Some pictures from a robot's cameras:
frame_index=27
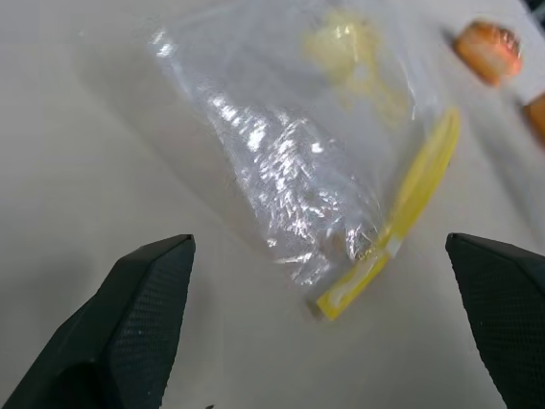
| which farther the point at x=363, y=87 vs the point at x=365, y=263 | the point at x=363, y=87 |
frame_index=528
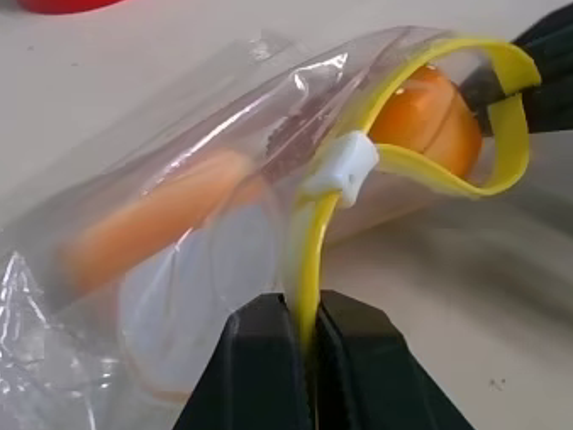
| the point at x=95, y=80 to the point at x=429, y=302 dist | 0.21 meters |
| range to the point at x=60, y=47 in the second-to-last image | 0.14 meters |
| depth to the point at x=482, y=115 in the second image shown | 0.20 meters |
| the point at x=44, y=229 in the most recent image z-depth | 0.25 meters |
